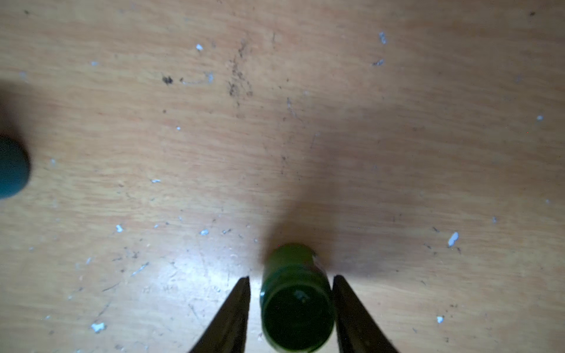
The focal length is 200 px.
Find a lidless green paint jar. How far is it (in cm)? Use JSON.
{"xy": [297, 302], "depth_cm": 8.0}
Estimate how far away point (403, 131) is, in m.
0.105
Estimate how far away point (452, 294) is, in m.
0.114
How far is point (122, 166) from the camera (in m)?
0.105
